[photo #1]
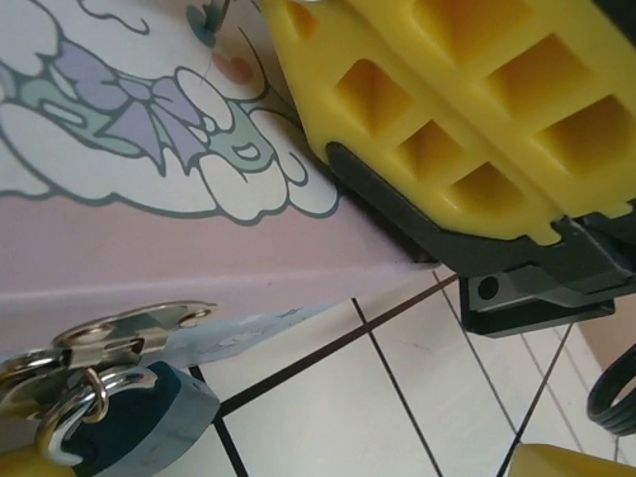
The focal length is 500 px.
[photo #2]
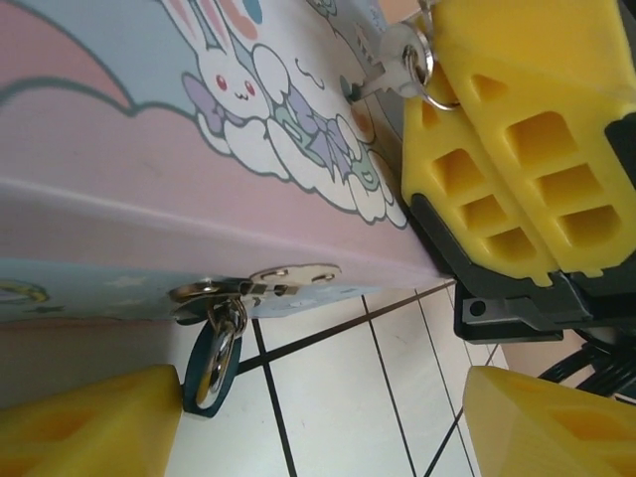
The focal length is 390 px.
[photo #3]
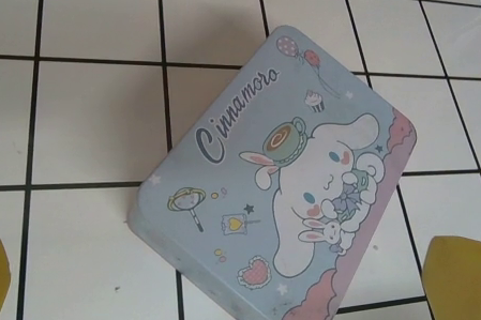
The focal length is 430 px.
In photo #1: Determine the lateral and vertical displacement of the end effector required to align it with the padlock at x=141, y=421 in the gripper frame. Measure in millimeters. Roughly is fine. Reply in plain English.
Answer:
Needs 27 mm left and 11 mm up to point at the padlock at x=141, y=421.
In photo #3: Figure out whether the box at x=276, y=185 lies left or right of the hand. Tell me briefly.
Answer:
It's right for the box at x=276, y=185.
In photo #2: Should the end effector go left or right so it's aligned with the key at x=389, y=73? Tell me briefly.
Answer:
For the key at x=389, y=73, it's right.
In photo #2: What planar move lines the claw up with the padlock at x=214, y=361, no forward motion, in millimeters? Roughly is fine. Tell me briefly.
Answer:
Roughly 23 mm left and 12 mm up.
